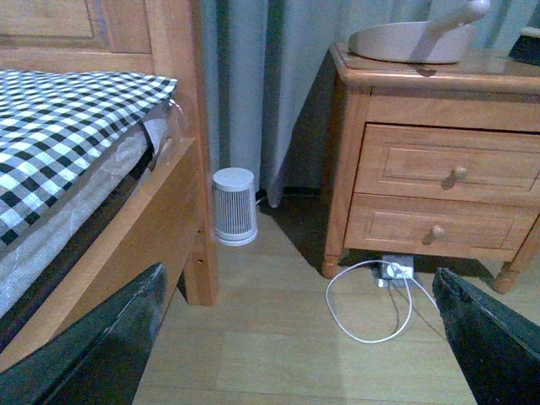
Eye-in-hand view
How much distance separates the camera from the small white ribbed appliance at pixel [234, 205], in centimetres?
approximately 90 cm
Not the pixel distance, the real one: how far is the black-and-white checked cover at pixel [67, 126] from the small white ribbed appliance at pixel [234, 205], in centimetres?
approximately 62 cm
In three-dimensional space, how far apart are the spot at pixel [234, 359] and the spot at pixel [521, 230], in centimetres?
approximately 65 cm
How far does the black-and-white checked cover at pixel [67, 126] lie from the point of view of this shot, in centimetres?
approximately 28 cm
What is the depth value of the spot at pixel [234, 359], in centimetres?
approximately 67 cm
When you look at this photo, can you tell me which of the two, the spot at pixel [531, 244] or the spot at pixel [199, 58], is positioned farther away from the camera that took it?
the spot at pixel [531, 244]
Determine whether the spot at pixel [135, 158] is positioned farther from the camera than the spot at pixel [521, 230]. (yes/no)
no
